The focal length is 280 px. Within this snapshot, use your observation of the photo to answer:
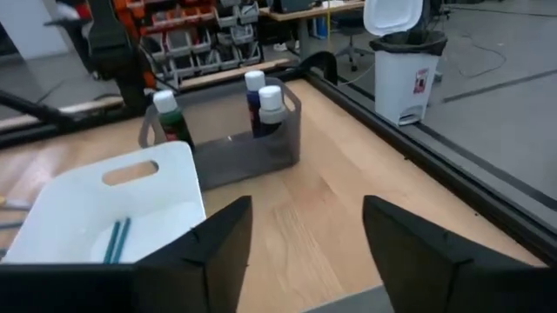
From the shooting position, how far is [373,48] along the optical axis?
6.145ft

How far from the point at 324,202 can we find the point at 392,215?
236 mm

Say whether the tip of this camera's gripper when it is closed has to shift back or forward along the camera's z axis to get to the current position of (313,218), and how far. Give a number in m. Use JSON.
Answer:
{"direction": "forward", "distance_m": 0.191}

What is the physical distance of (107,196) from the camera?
0.31 meters

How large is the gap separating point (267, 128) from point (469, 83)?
284.3cm

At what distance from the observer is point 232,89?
1.451ft

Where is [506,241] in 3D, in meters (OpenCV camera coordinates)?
(0.202, 0.075, 0.248)

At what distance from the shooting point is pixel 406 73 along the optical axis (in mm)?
1797

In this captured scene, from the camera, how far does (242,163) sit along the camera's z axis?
35.2cm

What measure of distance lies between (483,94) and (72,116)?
277.7 cm

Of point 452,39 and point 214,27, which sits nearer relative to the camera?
point 214,27

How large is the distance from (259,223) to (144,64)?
0.45 meters

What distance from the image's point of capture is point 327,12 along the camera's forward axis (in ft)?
6.74

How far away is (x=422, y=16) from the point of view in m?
2.07

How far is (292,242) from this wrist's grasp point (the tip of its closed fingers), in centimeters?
18.1

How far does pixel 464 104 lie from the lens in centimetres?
220.0

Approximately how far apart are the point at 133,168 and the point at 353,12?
10.042ft

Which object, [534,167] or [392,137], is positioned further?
[534,167]

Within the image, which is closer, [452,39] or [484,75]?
[484,75]

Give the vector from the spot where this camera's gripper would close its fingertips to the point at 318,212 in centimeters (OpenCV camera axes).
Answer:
(3.2, 4.1, 19.7)

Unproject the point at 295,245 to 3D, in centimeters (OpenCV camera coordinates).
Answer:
(1.5, 8.6, 27.4)

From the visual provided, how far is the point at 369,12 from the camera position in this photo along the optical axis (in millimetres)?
1873

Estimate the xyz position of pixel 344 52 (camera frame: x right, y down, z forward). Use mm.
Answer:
(769, -1256, 3344)

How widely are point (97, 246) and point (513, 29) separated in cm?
498.2

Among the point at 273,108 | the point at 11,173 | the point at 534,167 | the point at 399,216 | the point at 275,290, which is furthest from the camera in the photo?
the point at 534,167

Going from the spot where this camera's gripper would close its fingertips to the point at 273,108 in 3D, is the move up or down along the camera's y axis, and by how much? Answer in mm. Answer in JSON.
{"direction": "up", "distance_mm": 78}

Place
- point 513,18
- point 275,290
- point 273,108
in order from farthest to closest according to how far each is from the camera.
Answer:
1. point 513,18
2. point 273,108
3. point 275,290
